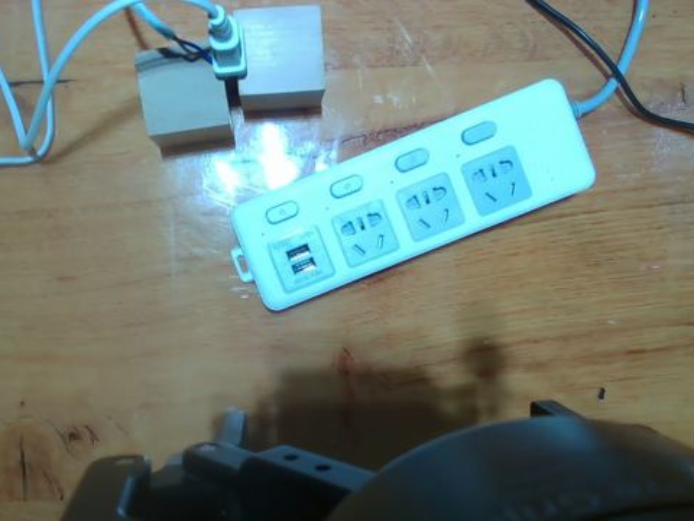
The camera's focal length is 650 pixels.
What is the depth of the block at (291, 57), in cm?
37.3
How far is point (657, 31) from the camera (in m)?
0.422
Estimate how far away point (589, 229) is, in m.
0.426
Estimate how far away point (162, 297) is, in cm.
42.8
